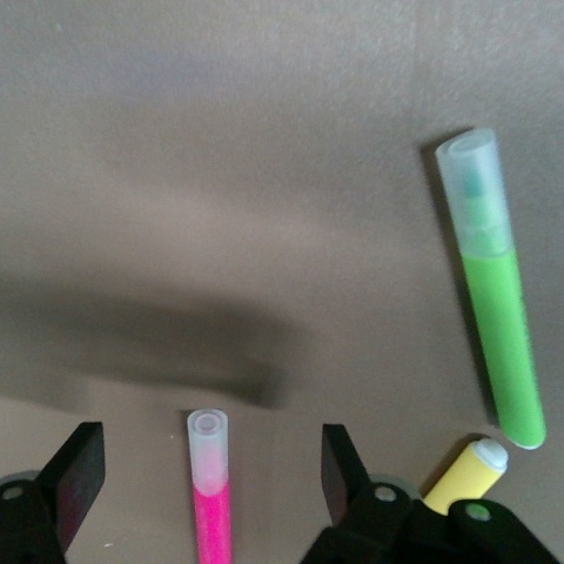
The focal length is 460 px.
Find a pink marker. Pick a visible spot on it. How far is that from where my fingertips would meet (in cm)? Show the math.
Where the fingertips would meet: at (212, 459), depth ≈ 16.4 cm
Pink marker: at (207, 423), depth ≈ 17.8 cm
Ahead = object depth - fingertip depth = 17.8 - 16.4 = 1.4 cm
Right of the fingertips ≈ -0.3 cm
Down from the fingertips ≈ -0.9 cm
Straight-line distance = √(ahead² + right² + down²) = √(1.4² + (-0.3)² + (-0.9)²) = 1.7 cm
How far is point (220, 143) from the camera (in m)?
0.13
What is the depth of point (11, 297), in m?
0.15
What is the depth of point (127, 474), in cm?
19.8
